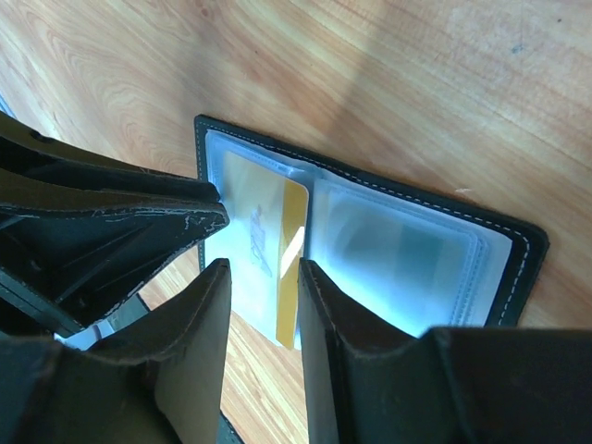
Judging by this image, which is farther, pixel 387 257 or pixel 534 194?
pixel 387 257

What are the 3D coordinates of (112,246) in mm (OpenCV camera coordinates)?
(-75, 10, 157)

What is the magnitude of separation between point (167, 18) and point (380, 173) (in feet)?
0.438

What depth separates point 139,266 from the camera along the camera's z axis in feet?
0.572

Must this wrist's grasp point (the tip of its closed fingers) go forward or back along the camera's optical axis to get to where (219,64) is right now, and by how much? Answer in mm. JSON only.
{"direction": "forward", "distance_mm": 26}

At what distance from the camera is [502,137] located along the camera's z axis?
109 mm

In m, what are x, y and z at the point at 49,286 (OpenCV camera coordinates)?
(-0.096, 0.025, 0.146)

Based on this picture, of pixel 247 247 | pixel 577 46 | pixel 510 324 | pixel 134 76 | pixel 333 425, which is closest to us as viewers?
pixel 333 425

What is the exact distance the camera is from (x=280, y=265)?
17.6 cm

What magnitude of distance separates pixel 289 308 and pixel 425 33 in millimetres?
121

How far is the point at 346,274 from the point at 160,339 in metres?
0.092

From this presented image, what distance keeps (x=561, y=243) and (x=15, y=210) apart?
6.23 inches

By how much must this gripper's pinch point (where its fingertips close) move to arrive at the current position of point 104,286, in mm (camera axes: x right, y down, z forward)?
(-66, 11, 21)

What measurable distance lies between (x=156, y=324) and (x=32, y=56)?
382 mm

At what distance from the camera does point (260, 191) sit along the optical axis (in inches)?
6.70

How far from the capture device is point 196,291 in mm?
105

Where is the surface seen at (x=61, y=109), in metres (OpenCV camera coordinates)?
(-0.211, -0.101, 0.338)

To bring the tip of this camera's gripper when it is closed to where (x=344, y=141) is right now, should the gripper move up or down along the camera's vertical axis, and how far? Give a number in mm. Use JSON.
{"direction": "up", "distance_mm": 46}

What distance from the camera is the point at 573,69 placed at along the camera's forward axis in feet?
0.309

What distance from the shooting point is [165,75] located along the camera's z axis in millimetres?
207

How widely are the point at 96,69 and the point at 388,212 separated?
235 millimetres

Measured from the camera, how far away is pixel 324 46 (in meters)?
0.136

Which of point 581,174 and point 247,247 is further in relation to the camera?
point 247,247

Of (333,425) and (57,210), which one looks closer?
(333,425)

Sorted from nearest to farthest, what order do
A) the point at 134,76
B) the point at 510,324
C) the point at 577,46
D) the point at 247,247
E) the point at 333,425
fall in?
the point at 333,425, the point at 577,46, the point at 510,324, the point at 247,247, the point at 134,76

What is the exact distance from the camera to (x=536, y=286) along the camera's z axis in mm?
116

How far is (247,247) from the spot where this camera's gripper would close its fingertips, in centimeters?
4.2
